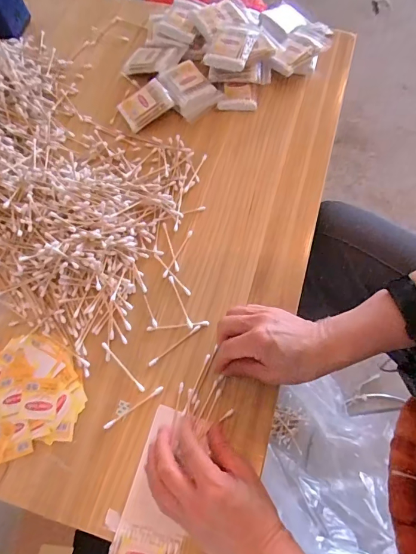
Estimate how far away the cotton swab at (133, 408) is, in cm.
41.2
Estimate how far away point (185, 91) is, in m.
0.559
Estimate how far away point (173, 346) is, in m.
0.433
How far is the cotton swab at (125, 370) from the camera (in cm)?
42.7
